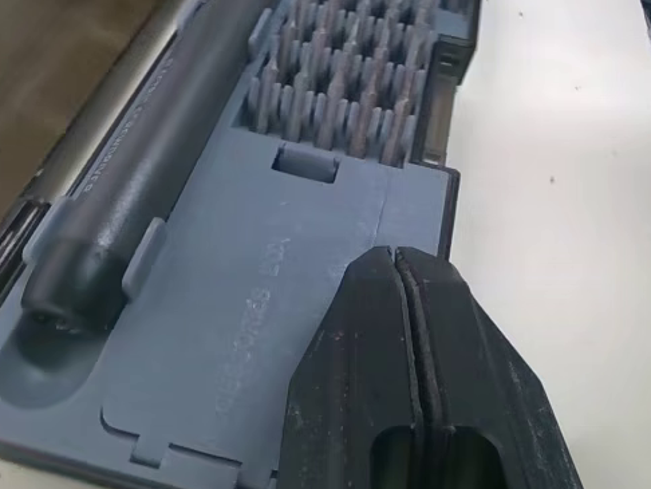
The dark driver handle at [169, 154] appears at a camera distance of 0.113 metres.
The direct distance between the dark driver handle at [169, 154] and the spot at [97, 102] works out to 0.038 metres.
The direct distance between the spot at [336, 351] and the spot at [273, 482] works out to 0.033 metres.
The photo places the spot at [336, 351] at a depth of 0.066 metres.
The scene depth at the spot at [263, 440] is 0.089 metres.
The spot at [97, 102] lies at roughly 0.136 metres from the camera.
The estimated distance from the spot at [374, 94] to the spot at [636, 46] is 0.109 metres.
